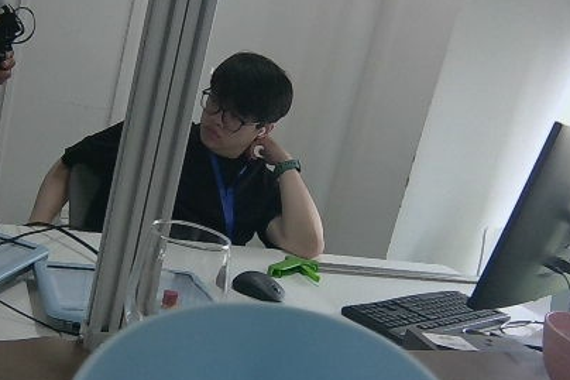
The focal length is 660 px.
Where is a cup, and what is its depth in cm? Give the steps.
Location: (181, 271)
Edge pixels: (133, 270), (227, 273)
Size in pixels = sqrt((227 - 133)**2 + (273 - 270)**2) = 94 px
True size ~ 7.0 cm
Depth = focal length * true size / size in pixels = 660 * 7.0 / 94 = 49.1 cm
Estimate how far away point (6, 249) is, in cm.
111.1
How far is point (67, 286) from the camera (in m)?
1.028
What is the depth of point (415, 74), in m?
2.404
